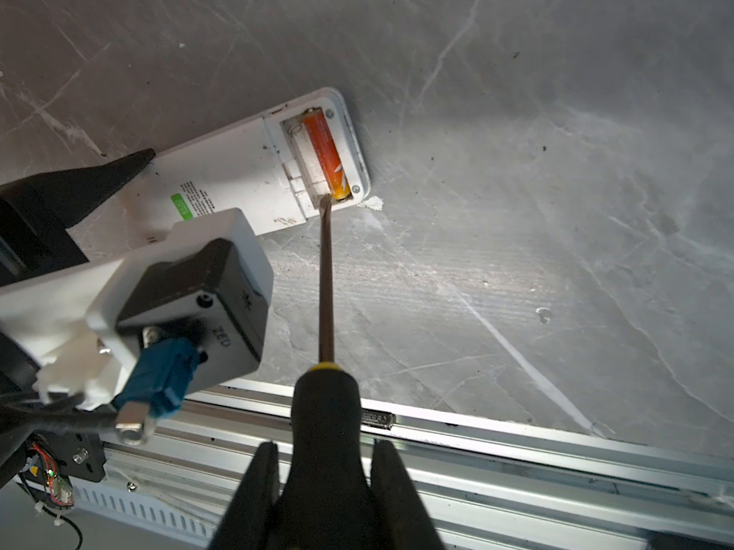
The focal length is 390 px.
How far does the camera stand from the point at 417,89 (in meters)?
0.178

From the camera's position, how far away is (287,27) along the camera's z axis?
17.6 cm

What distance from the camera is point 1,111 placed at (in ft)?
0.725

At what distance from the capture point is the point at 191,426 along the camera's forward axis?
11.89 inches

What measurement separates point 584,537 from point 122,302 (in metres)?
0.295

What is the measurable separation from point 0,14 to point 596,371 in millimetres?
386

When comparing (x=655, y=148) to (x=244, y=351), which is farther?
(x=655, y=148)

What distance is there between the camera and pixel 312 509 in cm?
7.1

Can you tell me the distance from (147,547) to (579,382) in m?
0.407

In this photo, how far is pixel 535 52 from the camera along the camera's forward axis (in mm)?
166

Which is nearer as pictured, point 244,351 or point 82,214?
point 244,351

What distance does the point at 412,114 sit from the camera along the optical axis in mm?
183

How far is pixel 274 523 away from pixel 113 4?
241 mm

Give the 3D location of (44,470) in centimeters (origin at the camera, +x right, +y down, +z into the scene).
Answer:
(-31.8, 18.0, 36.5)

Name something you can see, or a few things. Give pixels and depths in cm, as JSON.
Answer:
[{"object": "screwdriver", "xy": [327, 294], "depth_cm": 13.3}, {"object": "small dark cylinder", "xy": [376, 418], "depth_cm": 26.4}]

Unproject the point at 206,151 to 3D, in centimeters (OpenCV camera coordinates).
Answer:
(-8.2, -5.9, 18.5)

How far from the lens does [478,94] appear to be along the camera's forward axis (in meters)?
0.176

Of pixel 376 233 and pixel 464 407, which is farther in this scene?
pixel 464 407
